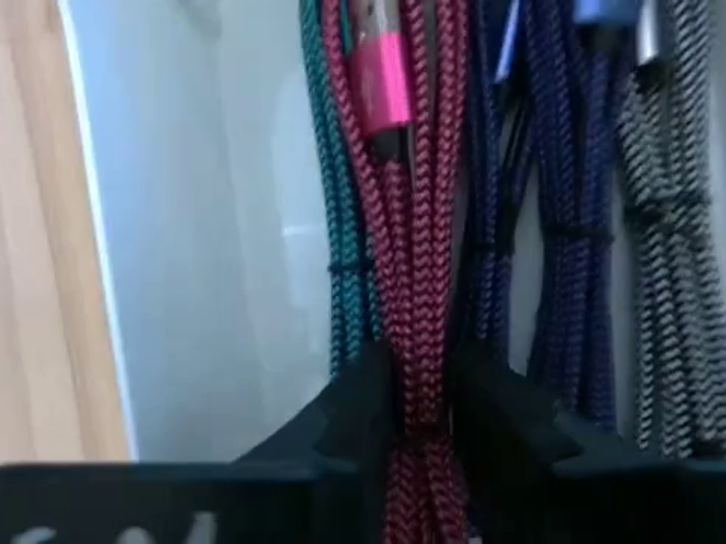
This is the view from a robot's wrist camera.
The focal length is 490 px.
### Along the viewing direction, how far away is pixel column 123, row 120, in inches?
3.5

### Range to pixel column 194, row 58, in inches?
4.8

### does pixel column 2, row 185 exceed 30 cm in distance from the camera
no

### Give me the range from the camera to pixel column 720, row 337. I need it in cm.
10.6

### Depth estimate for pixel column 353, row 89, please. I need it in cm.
10.4

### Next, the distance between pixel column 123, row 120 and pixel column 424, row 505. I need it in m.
0.093

